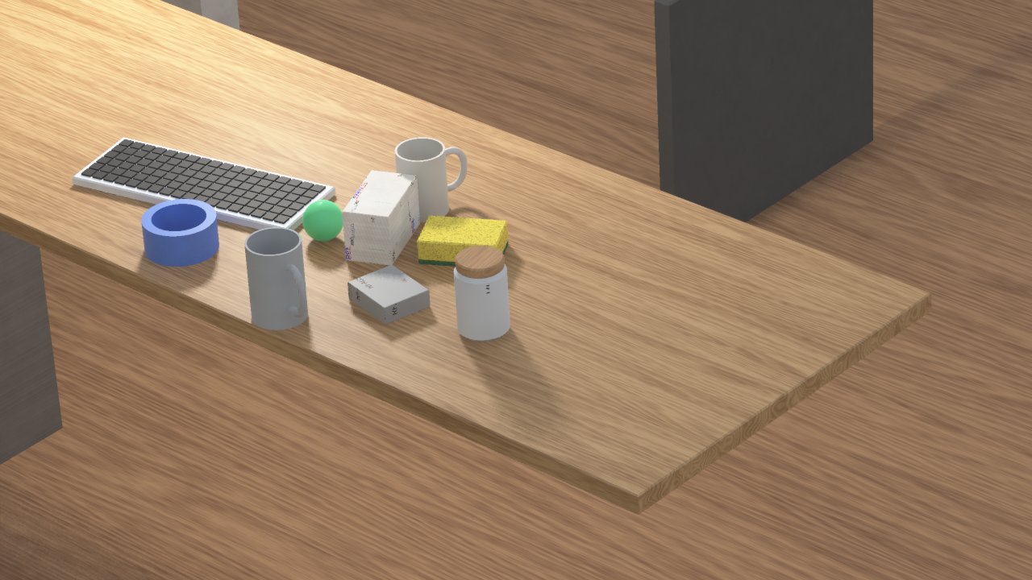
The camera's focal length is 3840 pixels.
For the box @ (389, 294), the width is 8 cm.
Width-wise, the jar comes in at 7 cm.
The distance from the camera to the box @ (389, 294) is 510 cm.
The longest measurement of the jar is around 12 cm.
Physically, the mug @ (276, 278) is about 14 cm in length.
The distance from the sponge @ (458, 238) to the jar @ (481, 293) is 22 cm.
